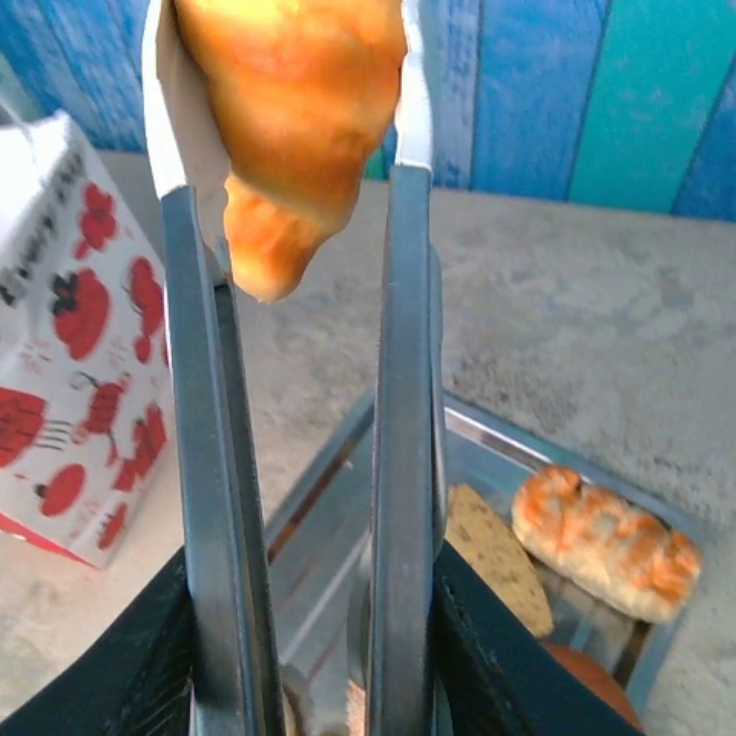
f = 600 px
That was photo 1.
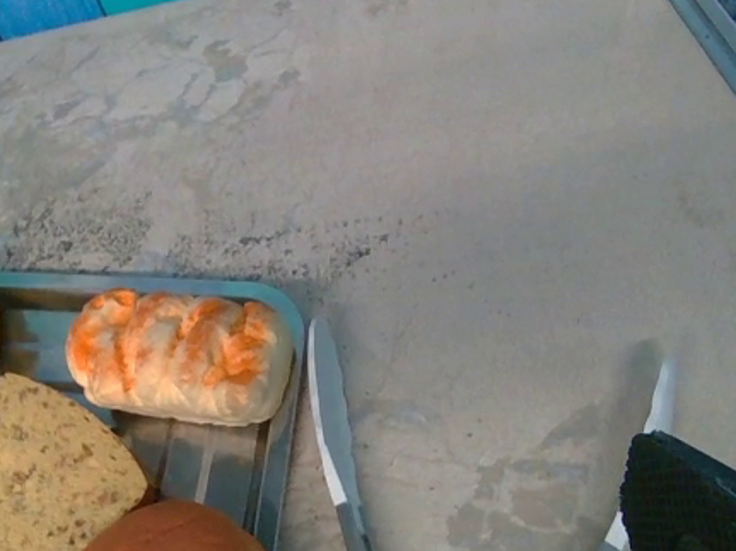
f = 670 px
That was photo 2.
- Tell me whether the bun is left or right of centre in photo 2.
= left
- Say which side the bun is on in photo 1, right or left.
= right
